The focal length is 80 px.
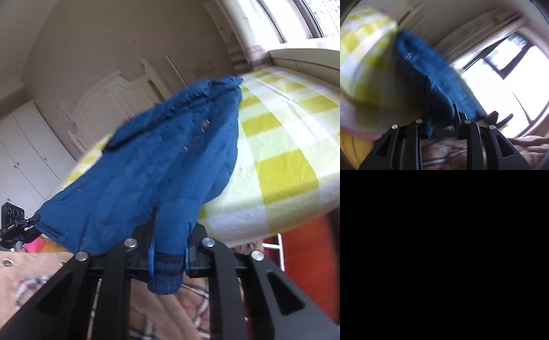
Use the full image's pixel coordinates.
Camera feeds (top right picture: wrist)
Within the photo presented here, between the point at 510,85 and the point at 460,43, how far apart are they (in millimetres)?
1039

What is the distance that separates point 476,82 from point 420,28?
4.407 ft

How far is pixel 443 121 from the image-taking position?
0.327 ft

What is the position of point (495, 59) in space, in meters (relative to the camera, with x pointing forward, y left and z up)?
(1.238, -0.955, 0.525)

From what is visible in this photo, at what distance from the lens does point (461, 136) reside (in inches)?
2.47

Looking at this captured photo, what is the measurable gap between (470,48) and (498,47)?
0.868 m

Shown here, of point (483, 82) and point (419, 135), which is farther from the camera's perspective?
point (483, 82)

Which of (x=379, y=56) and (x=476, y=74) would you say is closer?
(x=379, y=56)

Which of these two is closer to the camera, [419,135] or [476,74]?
[419,135]

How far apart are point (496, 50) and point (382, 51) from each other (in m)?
1.766

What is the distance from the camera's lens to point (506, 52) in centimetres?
115.9

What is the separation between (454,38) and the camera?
3.653 ft

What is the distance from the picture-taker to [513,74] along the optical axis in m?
1.017

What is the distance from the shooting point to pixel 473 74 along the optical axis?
1.391 m

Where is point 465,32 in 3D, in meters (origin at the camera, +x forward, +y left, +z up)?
(1.062, -0.328, 0.884)

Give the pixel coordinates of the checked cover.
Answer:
[366, 55]

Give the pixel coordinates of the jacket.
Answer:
(431,73)

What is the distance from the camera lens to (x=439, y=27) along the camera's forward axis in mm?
1175

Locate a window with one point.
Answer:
(503, 85)

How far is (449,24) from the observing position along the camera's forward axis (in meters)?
1.176
